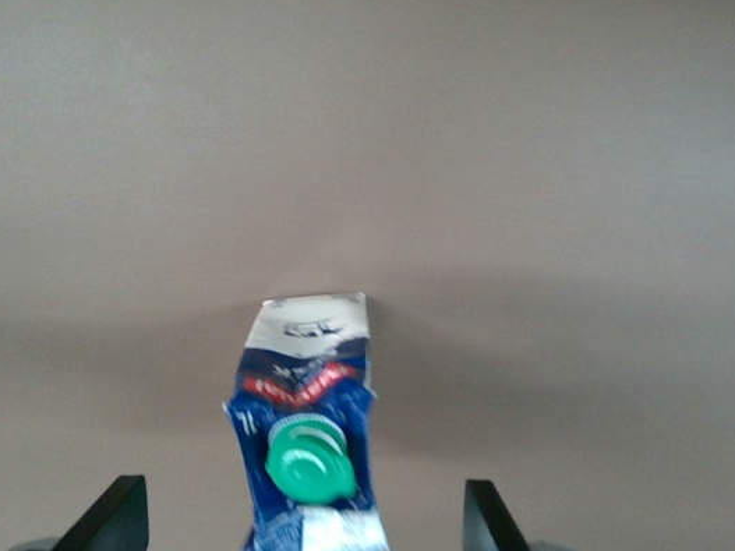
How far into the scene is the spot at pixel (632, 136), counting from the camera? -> 38.8cm.
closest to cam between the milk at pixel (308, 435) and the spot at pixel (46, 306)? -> The milk at pixel (308, 435).
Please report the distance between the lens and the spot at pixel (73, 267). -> 38.1cm.
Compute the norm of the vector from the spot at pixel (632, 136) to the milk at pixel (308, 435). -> 31.7cm.
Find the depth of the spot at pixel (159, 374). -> 39.9cm.
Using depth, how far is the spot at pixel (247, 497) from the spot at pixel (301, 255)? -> 20.0cm.
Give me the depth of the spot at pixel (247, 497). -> 42.1cm.
